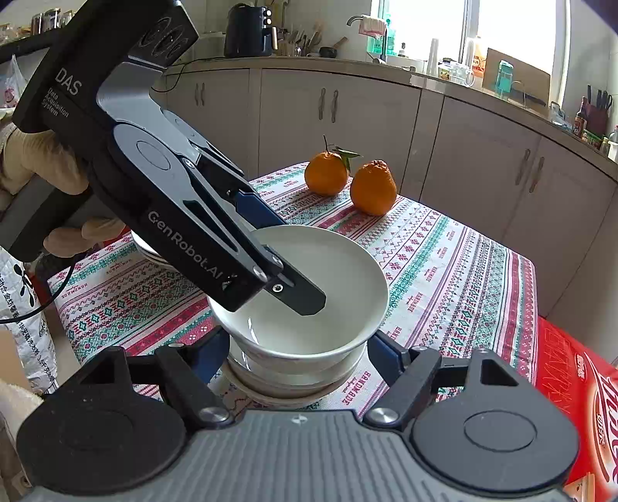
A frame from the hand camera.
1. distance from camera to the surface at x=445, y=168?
approx. 929 millimetres
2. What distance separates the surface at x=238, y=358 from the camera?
approx. 160 millimetres
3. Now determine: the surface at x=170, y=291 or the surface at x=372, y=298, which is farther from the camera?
the surface at x=170, y=291
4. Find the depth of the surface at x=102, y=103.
approx. 78 millimetres
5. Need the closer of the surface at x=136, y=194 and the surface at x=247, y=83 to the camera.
the surface at x=136, y=194
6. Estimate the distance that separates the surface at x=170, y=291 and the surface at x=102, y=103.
approx. 252 millimetres
